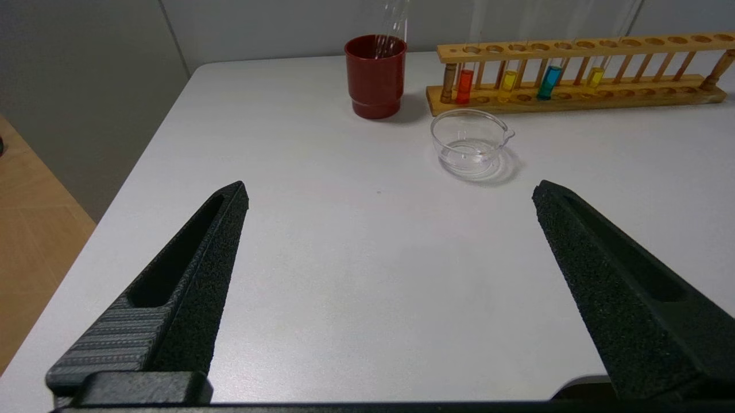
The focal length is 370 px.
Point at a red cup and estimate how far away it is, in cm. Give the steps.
Location: (374, 73)
Edges: (375, 35), (375, 118)
Apparent size = 118 - 35 = 83 px
Physical size ≈ 11.2 cm
Depth = focal length · physical size / apparent size = 370 · 11.2 / 83 = 49.9 cm
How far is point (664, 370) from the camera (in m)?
0.069
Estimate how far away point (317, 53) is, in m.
0.682
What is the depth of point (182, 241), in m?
0.091
